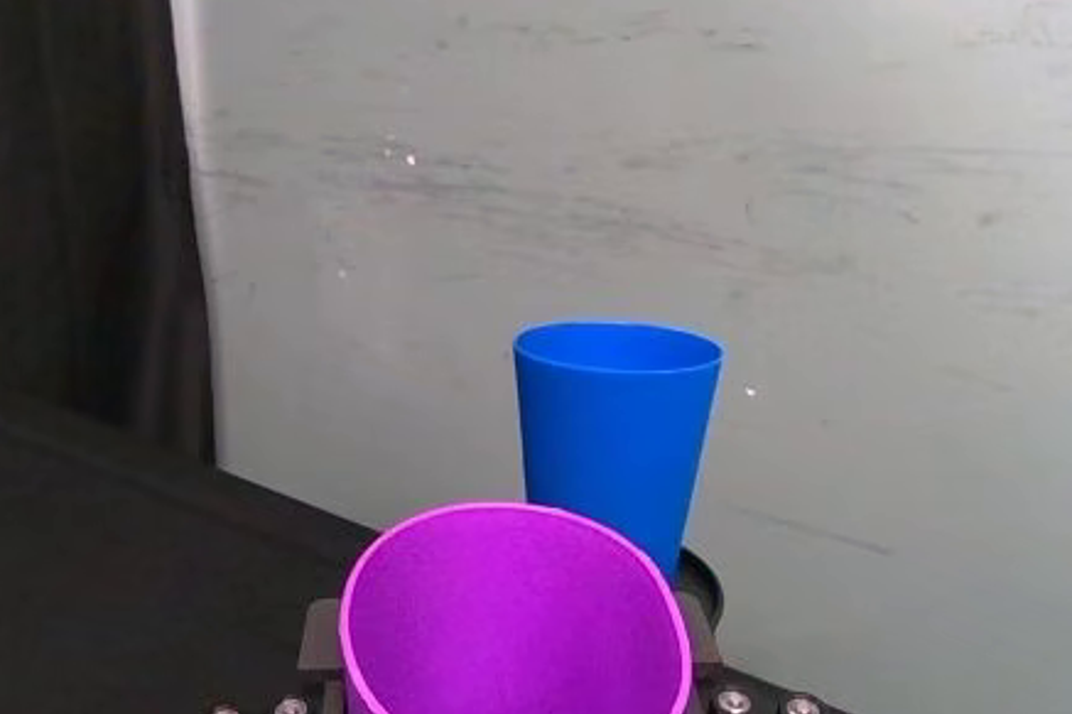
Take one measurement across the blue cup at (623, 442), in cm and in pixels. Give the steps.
Actual size ~ 5.4 cm
Endpoints: (519, 420), (699, 459)
Size in the image = sqrt((699 - 519)**2 + (459 - 420)**2) = 184 px
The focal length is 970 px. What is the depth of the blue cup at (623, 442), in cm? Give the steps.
Distance = focal length * actual size / size in the image = 970 * 5.4 / 184 = 28.5 cm
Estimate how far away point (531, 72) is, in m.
0.763
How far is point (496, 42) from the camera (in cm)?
77.9
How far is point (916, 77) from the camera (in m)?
0.586
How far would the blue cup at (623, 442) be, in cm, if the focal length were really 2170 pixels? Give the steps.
Distance = focal length * actual size / size in the image = 2170 * 5.4 / 184 = 63.7 cm
